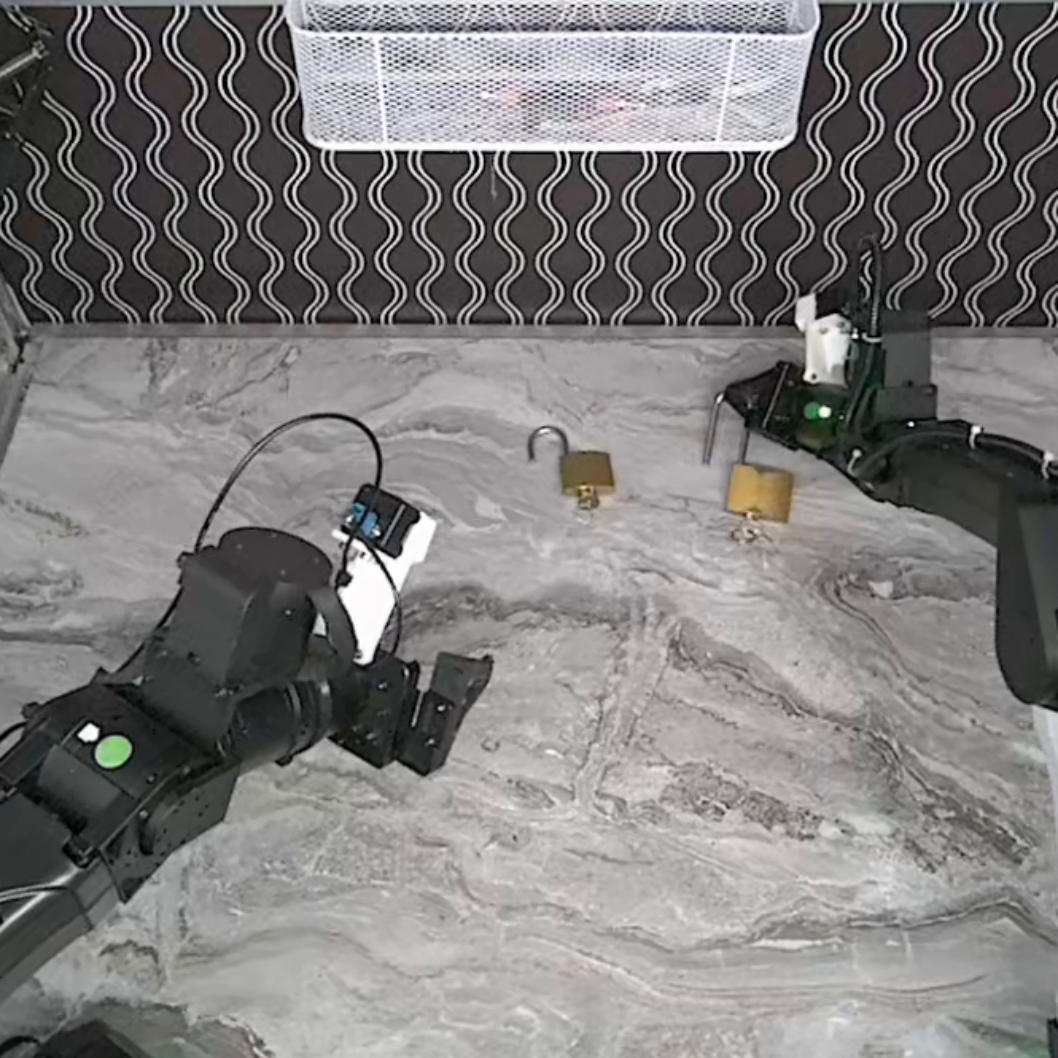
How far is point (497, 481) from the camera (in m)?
1.113
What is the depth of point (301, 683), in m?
0.618
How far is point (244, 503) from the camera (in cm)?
109.8
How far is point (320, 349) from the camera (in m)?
1.223
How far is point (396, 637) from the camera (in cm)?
101.5
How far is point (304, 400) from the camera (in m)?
1.179
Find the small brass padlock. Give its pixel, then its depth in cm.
(584, 476), 111.0 cm
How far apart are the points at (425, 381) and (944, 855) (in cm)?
63.5
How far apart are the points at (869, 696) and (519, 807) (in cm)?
30.3
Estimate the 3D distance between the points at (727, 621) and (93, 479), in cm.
59.9
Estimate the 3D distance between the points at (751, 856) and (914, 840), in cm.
12.4
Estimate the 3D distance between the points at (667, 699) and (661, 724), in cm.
2.3
